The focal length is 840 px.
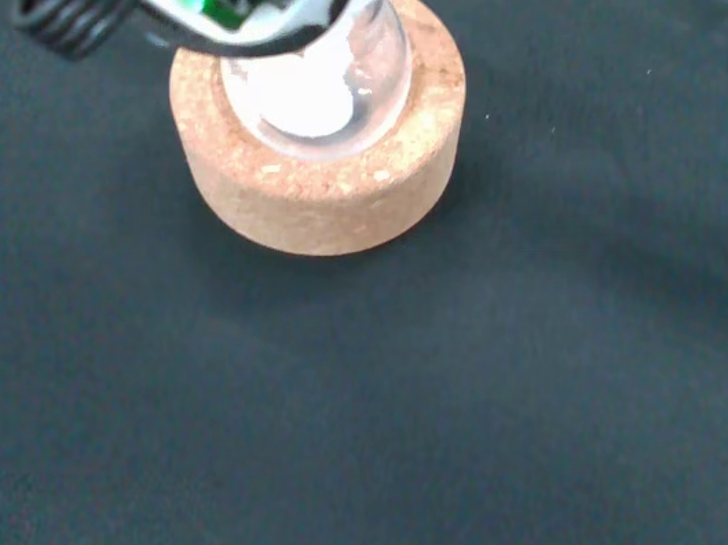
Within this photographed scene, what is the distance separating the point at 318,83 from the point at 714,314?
0.122m

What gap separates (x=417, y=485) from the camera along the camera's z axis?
0.665 feet

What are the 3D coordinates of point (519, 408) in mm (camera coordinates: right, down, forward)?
(40, 35, 212)

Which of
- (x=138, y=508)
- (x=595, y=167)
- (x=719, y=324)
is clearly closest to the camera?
(x=138, y=508)

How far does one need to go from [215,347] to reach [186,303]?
0.015 m

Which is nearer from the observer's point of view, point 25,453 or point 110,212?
point 25,453

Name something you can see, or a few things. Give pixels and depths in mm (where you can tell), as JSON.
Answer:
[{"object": "cork ring", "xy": [318, 204]}, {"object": "small round-bottom flask", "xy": [315, 77], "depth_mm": 210}]

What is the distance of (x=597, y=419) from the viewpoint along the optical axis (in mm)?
211

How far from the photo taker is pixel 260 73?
8.39 inches

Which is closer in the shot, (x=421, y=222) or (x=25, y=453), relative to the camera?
(x=25, y=453)

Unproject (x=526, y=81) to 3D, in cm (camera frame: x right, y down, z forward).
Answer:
(5.1, -6.0, 26.2)

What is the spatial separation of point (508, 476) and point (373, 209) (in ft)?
0.246

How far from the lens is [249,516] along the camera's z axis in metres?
0.199

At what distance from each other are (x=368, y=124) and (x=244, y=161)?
3.3 centimetres

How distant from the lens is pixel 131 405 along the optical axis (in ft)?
0.694

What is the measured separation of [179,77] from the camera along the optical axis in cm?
22.5

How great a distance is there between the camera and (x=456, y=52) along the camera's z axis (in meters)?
0.230

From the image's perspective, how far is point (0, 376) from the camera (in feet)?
0.704
